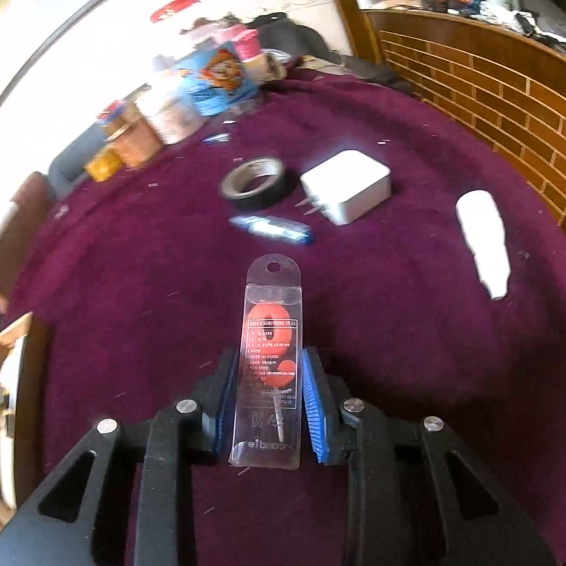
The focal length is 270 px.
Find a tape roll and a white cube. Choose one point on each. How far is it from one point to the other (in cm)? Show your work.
Tape roll: pixel (234, 185), depth: about 23.1 cm
White cube: pixel (351, 181), depth: about 16.7 cm
Offset across the image: about 8.9 cm
Depth offset = 23.1 - 16.7 = 6.4 cm
Distance = sqrt(offset across the image^2 + depth offset^2) = sqrt(8.9^2 + 6.4^2) = 11.0 cm
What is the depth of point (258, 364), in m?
0.114
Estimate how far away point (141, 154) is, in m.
0.389
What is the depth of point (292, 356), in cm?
11.5
